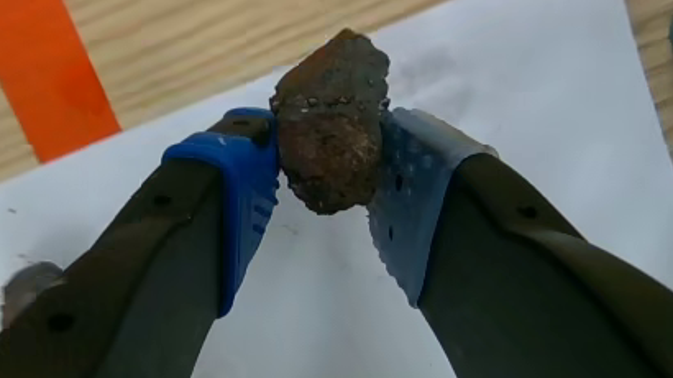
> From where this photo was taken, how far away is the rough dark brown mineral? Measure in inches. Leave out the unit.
5
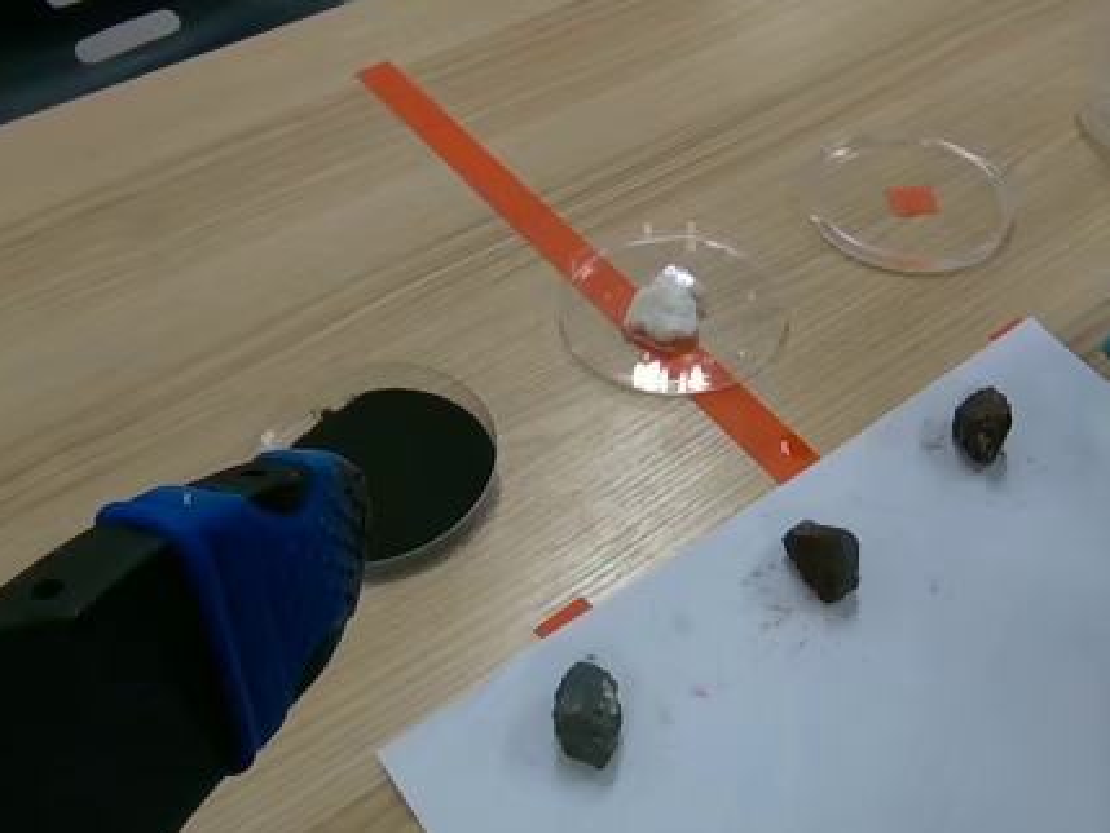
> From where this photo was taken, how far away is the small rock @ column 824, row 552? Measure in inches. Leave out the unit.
13
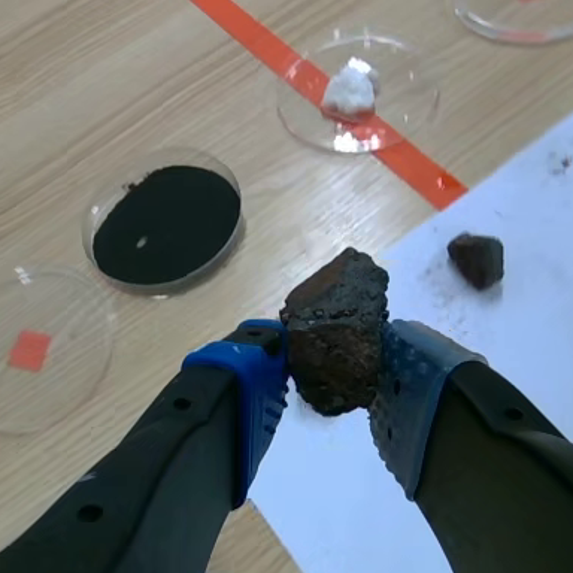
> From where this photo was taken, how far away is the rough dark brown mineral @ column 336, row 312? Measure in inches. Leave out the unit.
5
